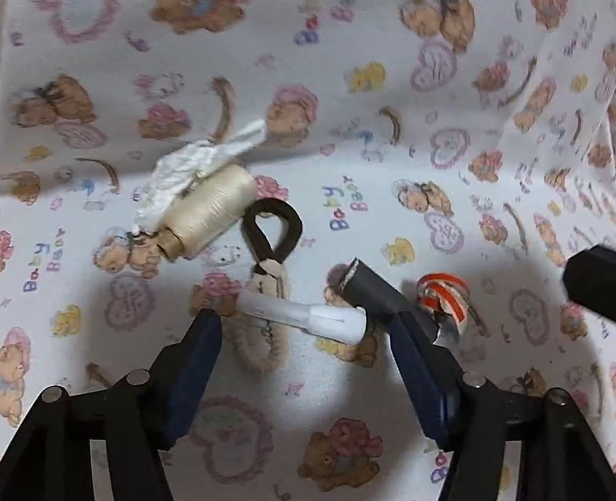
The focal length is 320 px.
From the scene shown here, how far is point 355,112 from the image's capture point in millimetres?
146

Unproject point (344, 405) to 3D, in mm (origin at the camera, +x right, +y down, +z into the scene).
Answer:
(15, 62, 117)

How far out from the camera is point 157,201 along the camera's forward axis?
0.130 meters

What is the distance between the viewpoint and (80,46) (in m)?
0.070

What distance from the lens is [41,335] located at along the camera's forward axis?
0.107 metres

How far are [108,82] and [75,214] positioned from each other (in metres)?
0.088

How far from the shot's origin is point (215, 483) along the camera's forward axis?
0.093 metres

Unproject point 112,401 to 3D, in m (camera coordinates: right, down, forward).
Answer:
(-0.048, 0.038, 0.062)

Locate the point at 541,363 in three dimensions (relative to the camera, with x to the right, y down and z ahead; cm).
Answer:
(12.9, 6.5, 13.4)

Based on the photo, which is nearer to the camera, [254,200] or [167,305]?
[167,305]

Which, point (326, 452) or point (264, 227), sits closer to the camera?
point (326, 452)

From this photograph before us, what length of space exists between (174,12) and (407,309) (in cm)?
14.6

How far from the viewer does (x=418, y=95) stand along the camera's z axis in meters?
0.140

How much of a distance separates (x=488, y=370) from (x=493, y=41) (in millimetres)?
162

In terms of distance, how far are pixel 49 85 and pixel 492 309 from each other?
227 millimetres

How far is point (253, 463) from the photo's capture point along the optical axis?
0.100m

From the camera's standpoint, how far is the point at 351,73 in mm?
124

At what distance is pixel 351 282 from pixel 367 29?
0.107 m

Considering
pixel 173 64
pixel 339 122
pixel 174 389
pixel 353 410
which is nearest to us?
pixel 174 389

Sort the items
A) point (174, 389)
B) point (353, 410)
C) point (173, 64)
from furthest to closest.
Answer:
point (353, 410)
point (173, 64)
point (174, 389)

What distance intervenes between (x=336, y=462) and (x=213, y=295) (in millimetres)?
87

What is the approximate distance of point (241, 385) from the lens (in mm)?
116

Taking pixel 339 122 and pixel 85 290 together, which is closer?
pixel 85 290
